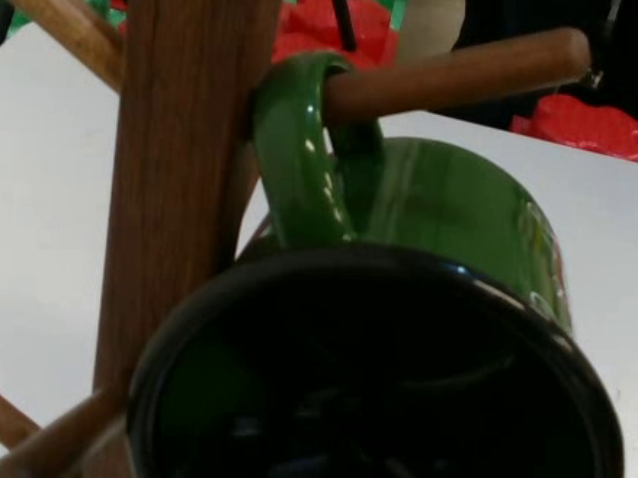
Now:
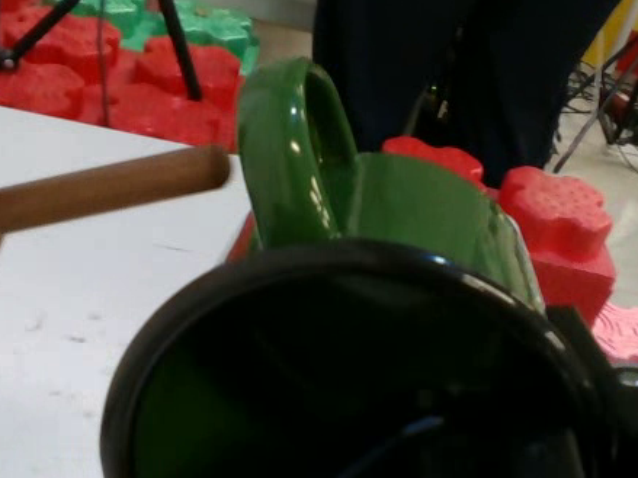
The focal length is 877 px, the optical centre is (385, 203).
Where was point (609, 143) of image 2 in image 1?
out of view
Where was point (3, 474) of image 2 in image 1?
hidden
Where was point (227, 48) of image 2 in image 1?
[377, 0]
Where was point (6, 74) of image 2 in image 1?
hidden
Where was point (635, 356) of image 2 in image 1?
out of view
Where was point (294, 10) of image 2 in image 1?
out of view
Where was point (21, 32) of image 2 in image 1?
out of view
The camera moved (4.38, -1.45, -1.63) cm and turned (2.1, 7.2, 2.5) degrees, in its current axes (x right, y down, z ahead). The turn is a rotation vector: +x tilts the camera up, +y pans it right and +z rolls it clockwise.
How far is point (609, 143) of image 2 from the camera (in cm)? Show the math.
In image 1: out of view, so can't triangulate
Depth ≈ 258.8 cm
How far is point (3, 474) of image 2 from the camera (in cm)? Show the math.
In image 1: hidden, so can't triangulate
Depth ≈ 45.8 cm
